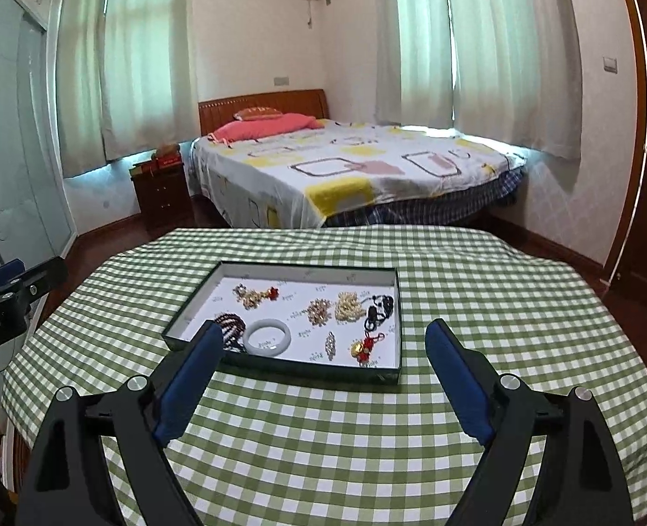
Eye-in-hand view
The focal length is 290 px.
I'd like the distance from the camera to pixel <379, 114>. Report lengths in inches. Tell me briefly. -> The z-distance from the camera to pixel <379, 114> is 85.5 inches.
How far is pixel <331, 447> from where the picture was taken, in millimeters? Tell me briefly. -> From the lens, pixel <331, 447> is about 259 millimeters away.
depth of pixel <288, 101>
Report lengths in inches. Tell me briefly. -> The distance from the camera to pixel <288, 101> is 102.3 inches.
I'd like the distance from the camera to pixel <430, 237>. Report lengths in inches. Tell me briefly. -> The distance from the camera to pixel <430, 237> is 26.2 inches.
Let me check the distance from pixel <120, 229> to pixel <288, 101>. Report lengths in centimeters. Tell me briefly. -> The actual distance between pixel <120, 229> and pixel <288, 101> is close to 207.3 centimeters.
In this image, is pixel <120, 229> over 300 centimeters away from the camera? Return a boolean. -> false
